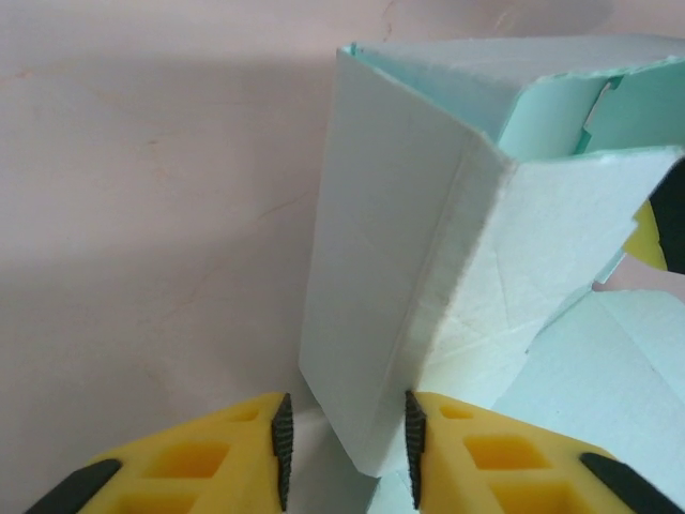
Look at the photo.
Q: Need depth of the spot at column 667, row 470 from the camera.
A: 21.2 centimetres
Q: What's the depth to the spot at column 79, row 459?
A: 11.1 centimetres
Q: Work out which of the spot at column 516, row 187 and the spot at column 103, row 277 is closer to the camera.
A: the spot at column 516, row 187
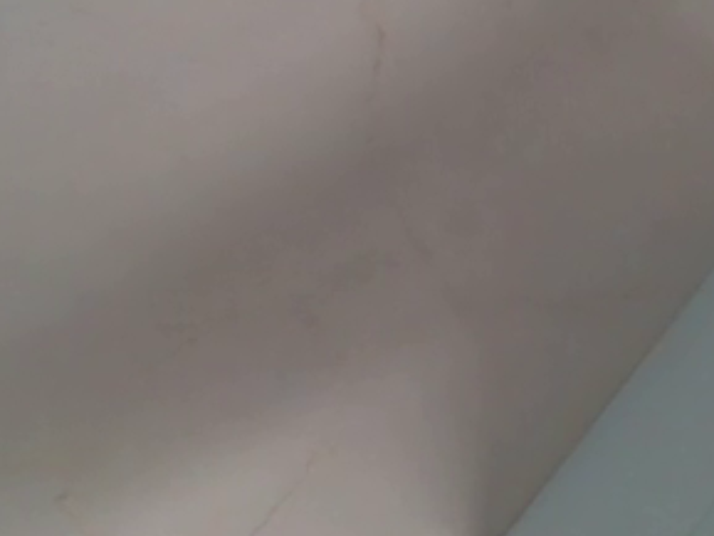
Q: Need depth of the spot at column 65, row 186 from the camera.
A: 25.0 centimetres
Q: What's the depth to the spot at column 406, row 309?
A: 24.7 centimetres
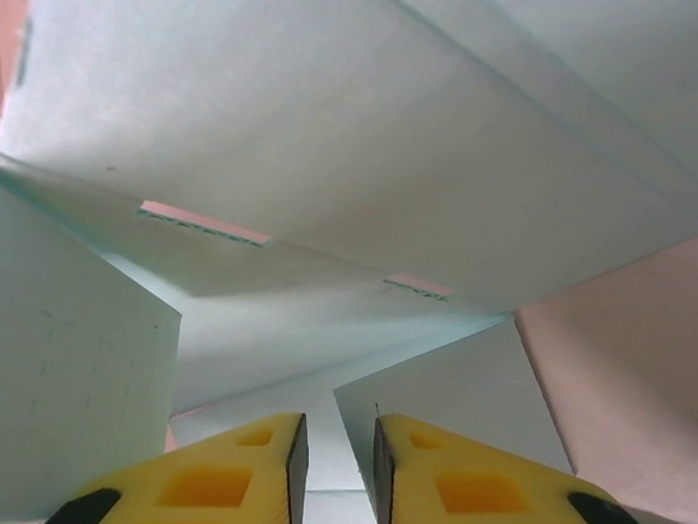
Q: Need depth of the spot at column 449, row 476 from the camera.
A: 7.0 centimetres
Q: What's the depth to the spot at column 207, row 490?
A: 7.1 centimetres
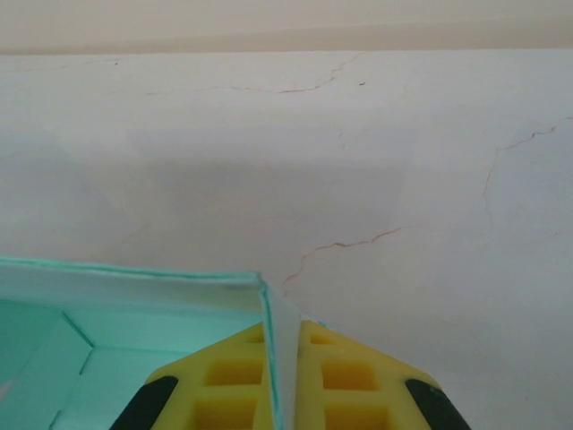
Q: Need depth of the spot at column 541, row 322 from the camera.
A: 20.4 centimetres
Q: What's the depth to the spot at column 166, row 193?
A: 28.0 centimetres
